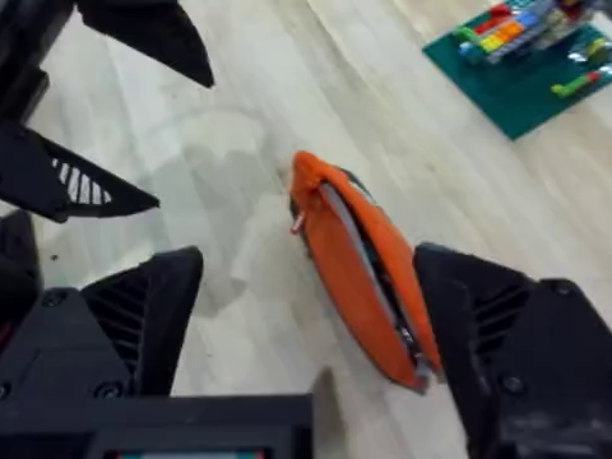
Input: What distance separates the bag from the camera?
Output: That's 37.3 cm.
